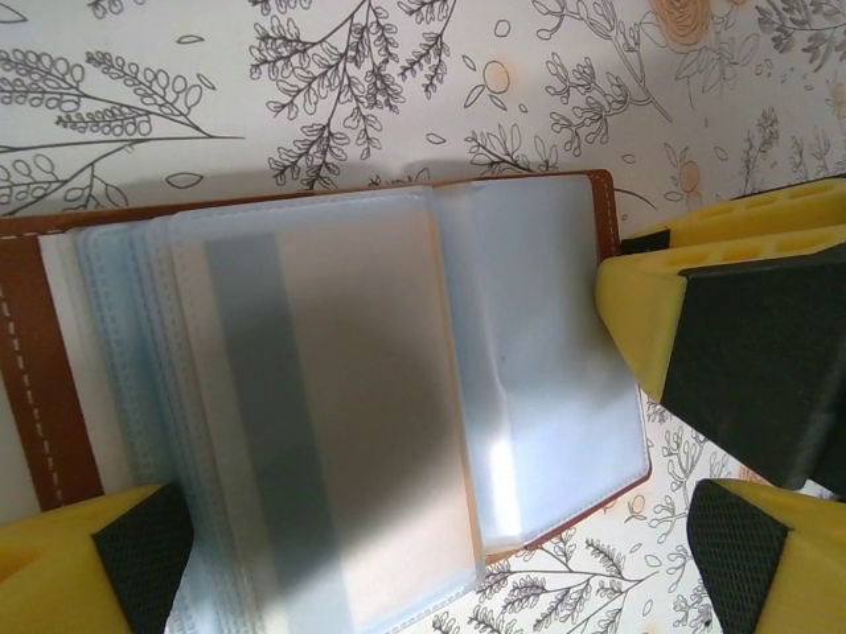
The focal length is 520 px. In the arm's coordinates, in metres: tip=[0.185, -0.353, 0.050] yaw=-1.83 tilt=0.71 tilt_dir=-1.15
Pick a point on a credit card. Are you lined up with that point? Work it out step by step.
Credit card: at (357, 410)
Spot straight below the gripper: (390, 479)
Gap right in the image ≈ -0.007 m
Gap up in the image ≈ 0.016 m
Image right, in the arm's axes = (cos(yaw), sin(yaw)) = (cos(-1.83), sin(-1.83)) = (-0.256, -0.967)
Image up, in the arm's axes = (-sin(yaw), cos(yaw)) = (0.967, -0.256)
Move = gap right × image right + gap up × image up = -0.007 × (-0.256, -0.967) + 0.016 × (0.967, -0.256) = (0.017, 0.003) m
Goal = tip + move = (0.185, -0.353) + (0.017, 0.003) = (0.202, -0.350) m
Distance to move = √(0.017² + 0.003²) = 0.017 m
Lined up (within 0.02 m)? 0.017 < 0.02, so yes
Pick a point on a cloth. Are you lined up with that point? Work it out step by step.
Cloth: at (198, 79)
Spot straight below the gripper: (390, 479)
Gap right in the image ≈ -0.033 m
Gap up in the image ≈ 0.082 m
Image right, in the arm's axes = (cos(yaw), sin(yaw)) = (cos(-1.83), sin(-1.83)) = (-0.256, -0.967)
Image up, in the arm's axes = (-sin(yaw), cos(yaw)) = (0.967, -0.256)
Move = gap right × image right + gap up × image up = -0.033 × (-0.256, -0.967) + 0.082 × (0.967, -0.256) = (0.088, 0.011) m
Goal = tip + move = (0.185, -0.353) + (0.088, 0.011) = (0.273, -0.342) m
Distance to move = √(0.088² + 0.011²) = 0.089 m
Lined up (within 0.02 m)? 0.089 ≥ 0.02, so no
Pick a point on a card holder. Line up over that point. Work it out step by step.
Card holder: at (555, 304)
Spot straight below the gripper: (390, 479)
Gap right in the image ≈ 0.056 m
Gap up in the image ≈ 0.036 m
Image right, in the arm's axes = (cos(yaw), sin(yaw)) = (cos(-1.83), sin(-1.83)) = (-0.256, -0.967)
Image up, in the arm's axes = (-sin(yaw), cos(yaw)) = (0.967, -0.256)
Move = gap right × image right + gap up × image up = 0.056 × (-0.256, -0.967) + 0.036 × (0.967, -0.256) = (0.020, -0.063) m
Goal = tip + move = (0.185, -0.353) + (0.020, -0.063) = (0.205, -0.416) m
Distance to move = √(0.020² + (-0.063)²) = 0.066 m
Lined up before the move (within 0.02 m)? 0.066 ≥ 0.02, so no
